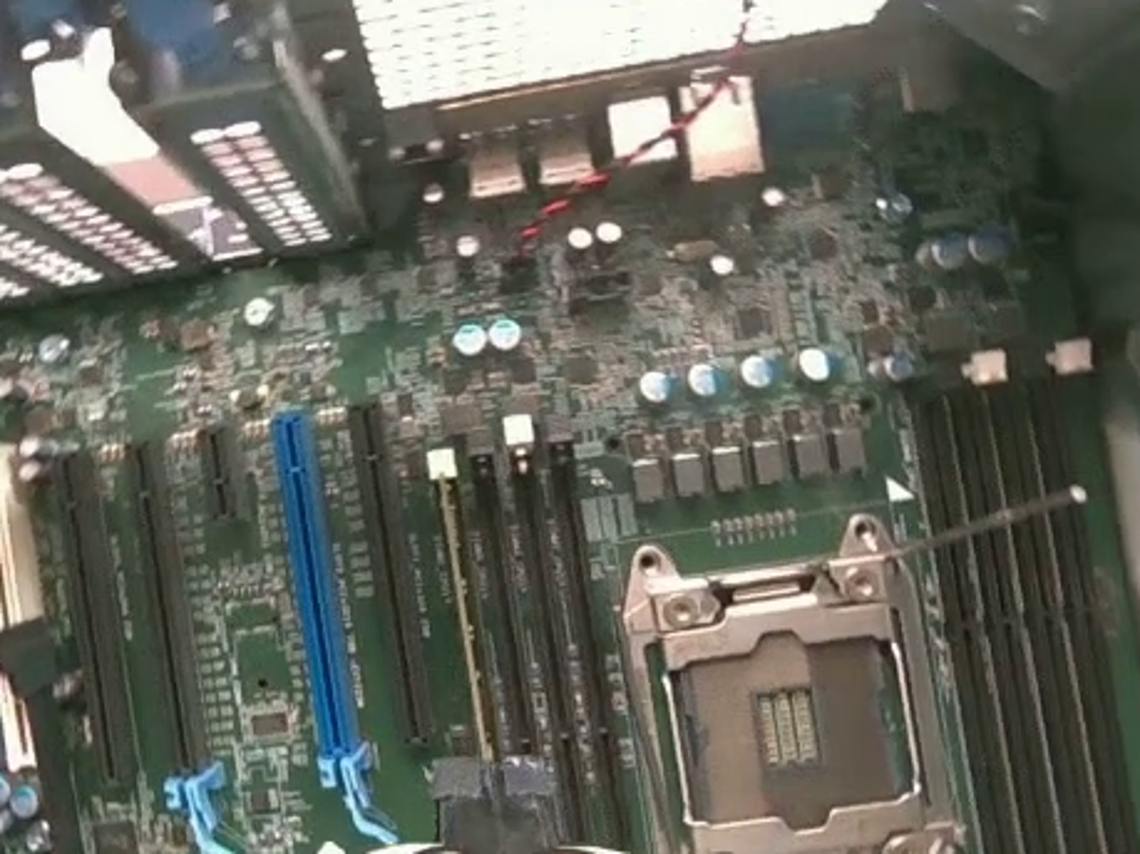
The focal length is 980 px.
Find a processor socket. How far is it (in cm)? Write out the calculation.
Location: (788, 716)
Edges: (650, 751), (934, 700)
Apparent size = √((934 - 650)² + (751 - 700)²) = 289 px
Physical size ≈ 7.4 cm
Distance from the camera = focal length · physical size / apparent size = 980 · 7.4 / 289 = 25.1 cm
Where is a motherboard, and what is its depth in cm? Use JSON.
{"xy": [584, 517], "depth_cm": 25.9}
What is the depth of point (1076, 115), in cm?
24.2
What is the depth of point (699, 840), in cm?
25.0
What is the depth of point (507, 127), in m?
0.25
